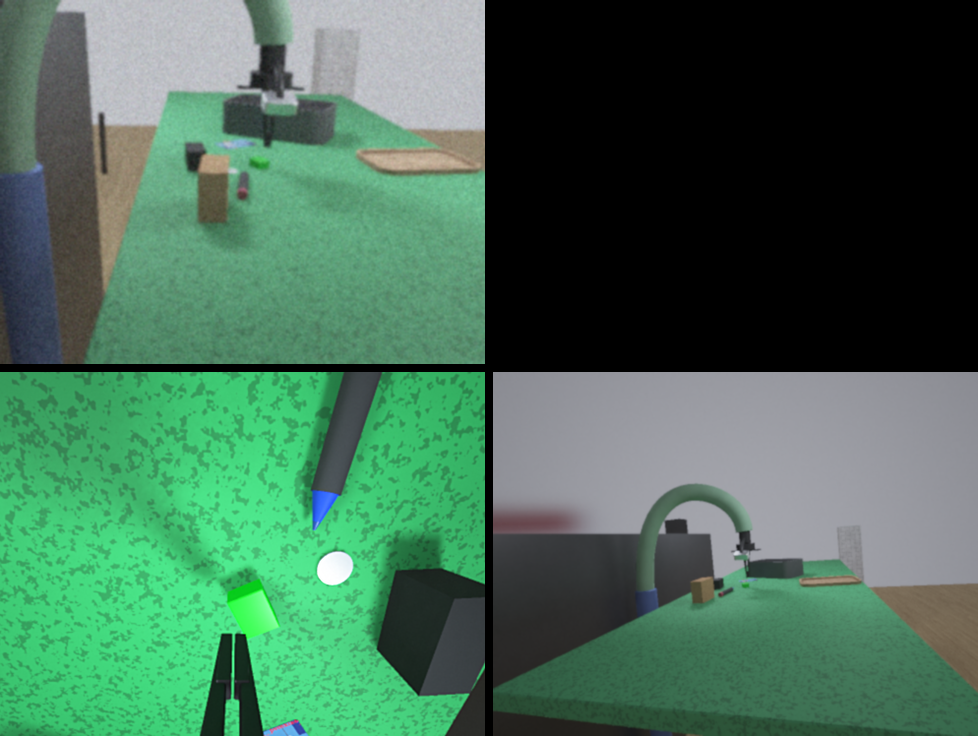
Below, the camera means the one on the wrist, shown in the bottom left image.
estimated depth of the block near <252, 609> (millimeters): 126
shallower of the marker near <342, 437> and the coin near <334, 567>: marker
d(the coin near <334, 567>, the marker near <342, 437>) (millimeters): 80
camera-nearest of pixel <15, 609> and pixel <433, 706>: pixel <15, 609>
